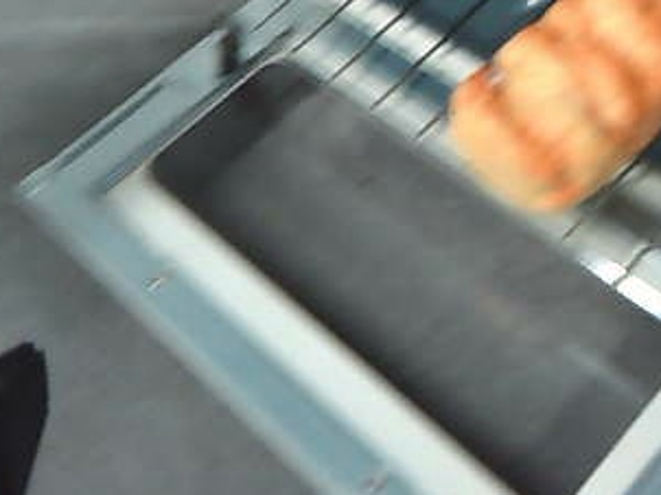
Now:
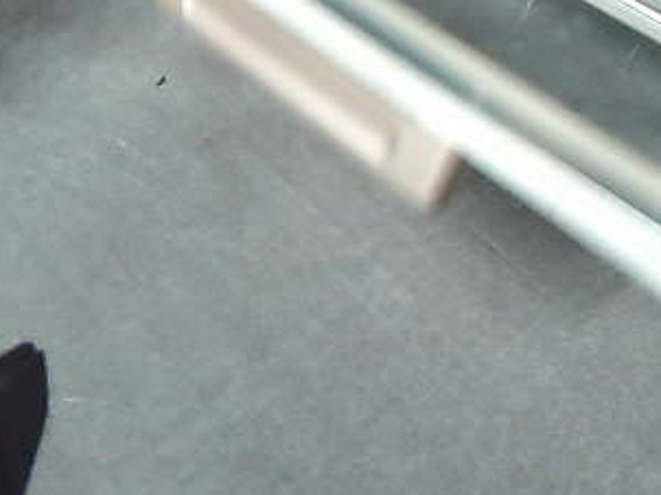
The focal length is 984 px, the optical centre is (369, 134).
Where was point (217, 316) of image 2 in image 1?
[174, 491]
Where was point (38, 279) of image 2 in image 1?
out of view
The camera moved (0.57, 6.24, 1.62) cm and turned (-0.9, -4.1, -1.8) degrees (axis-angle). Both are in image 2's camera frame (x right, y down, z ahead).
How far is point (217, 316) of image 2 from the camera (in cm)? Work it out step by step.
Same point in image 1: (174, 491)
Lens distortion: small
Corrected for the turn = (174, 491) rotated by (0.9, 4.1, 1.8) degrees = (236, 464)
Shift in y = 464 - 316 = 148 px
Pixels from centre = 464 - 134 = 330 px
Depth = (focal length · move down - pixels from centre · move ahead) / shift = (984 · 6.24 - 330 · 1.62) / 148 = (6140.16 - 534.6) / 148 = 5605.56 / 148 = 37.9 cm
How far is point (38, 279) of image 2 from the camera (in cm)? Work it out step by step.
Same point in image 1: out of view, so can't triangulate
Depth ≈ 40.8 cm
